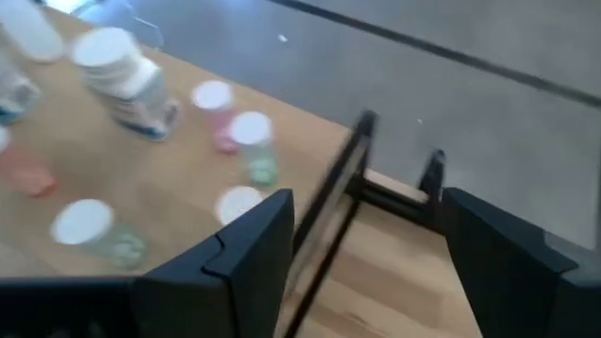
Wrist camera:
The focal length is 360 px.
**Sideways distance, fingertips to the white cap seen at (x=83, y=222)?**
Left: 150 mm

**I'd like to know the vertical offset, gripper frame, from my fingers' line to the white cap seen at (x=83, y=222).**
Down: 53 mm

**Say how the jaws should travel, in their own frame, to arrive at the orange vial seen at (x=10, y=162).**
Left: 227 mm, then down: 38 mm, then forward: 115 mm

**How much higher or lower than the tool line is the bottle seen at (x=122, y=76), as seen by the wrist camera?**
Up: 13 mm

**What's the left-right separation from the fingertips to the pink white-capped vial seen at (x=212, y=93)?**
Left: 99 mm

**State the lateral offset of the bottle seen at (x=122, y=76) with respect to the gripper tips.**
Left: 159 mm

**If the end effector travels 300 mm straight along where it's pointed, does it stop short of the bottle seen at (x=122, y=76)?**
No

